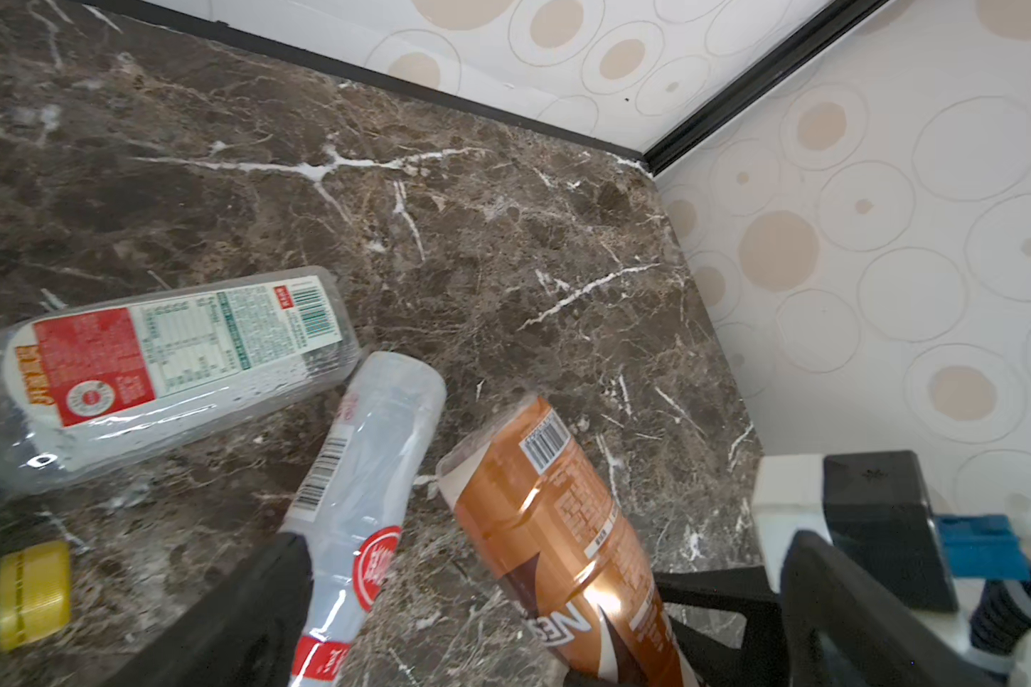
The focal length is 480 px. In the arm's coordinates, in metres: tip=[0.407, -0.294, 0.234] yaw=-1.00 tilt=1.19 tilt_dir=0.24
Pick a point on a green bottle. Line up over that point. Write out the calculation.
Green bottle: pixel (15, 590)
Spot straight below the gripper: (256, 608)
Offset right in the image ≈ -0.086 m
Offset up in the image ≈ 0.001 m
Image right, in the arm's axes = (cos(yaw), sin(yaw)) = (cos(-1.00), sin(-1.00)) = (0.540, -0.841)
Image up, in the arm's axes = (-sin(yaw), cos(yaw)) = (0.841, 0.540)
Move = offset right × image right + offset up × image up = -0.086 × (0.540, -0.841) + 0.001 × (0.841, 0.540) = (-0.046, 0.073) m
Goal = tip + move = (0.407, -0.294) + (-0.046, 0.073) = (0.361, -0.221) m
Distance to move = √((-0.046)² + 0.073²) = 0.086 m
Lined up before moving (within 0.02 m)? 0.086 ≥ 0.02, so no
